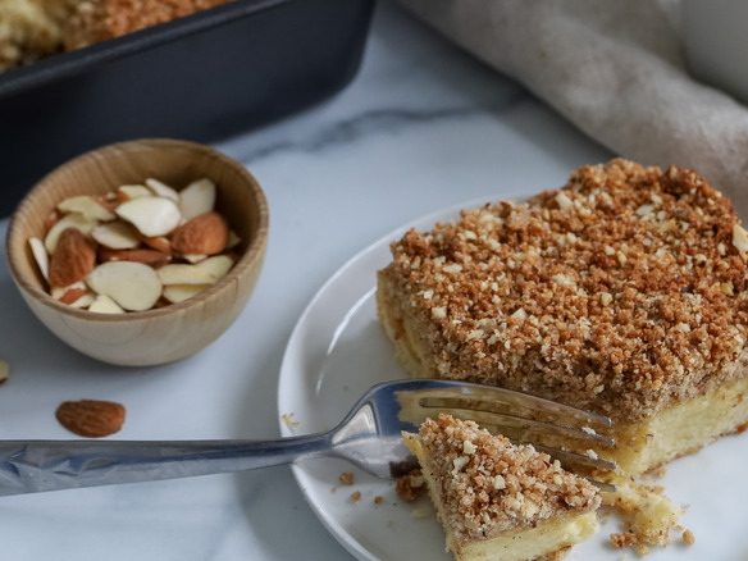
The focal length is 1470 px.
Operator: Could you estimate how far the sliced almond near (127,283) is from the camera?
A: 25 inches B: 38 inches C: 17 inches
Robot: C
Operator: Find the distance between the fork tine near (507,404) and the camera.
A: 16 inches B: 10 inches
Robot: A
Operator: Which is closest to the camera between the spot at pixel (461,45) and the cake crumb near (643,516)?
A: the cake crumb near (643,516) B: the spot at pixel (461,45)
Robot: A
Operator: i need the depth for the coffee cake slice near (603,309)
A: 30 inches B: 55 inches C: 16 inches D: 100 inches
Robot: C
